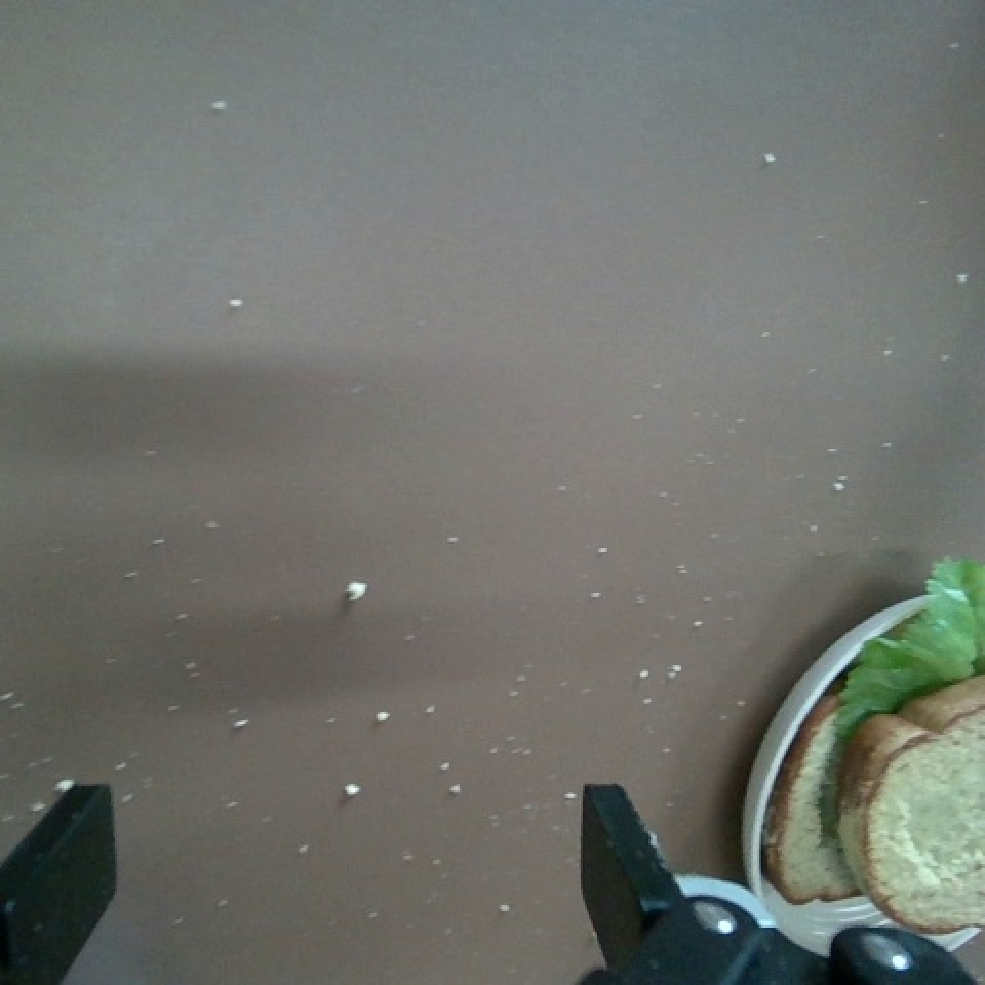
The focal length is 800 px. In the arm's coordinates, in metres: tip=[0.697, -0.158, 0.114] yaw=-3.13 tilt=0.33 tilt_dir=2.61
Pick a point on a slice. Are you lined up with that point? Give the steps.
Slice: pixel (949, 774)
Spot straight below the gripper: (272, 597)
Offset right in the image ≈ 0.259 m
Offset up in the image ≈ -0.091 m
Image right, in the arm's axes = (cos(yaw), sin(yaw)) = (cos(-3.13), sin(-3.13)) = (-1.000, -0.012)
Image up, in the arm's axes = (-sin(yaw), cos(yaw)) = (0.012, -1.000)
Move = offset right × image right + offset up × image up = 0.259 × (-1.000, -0.012) + (-0.091) × (0.012, -1.000) = (-0.260, 0.088) m
New position = tip + move = (0.697, -0.158) + (-0.260, 0.088) = (0.437, -0.070) m
Distance to move = √((-0.260)² + 0.088²) = 0.274 m
Lined up (within 0.02 m)? 0.274 ≥ 0.02, so no
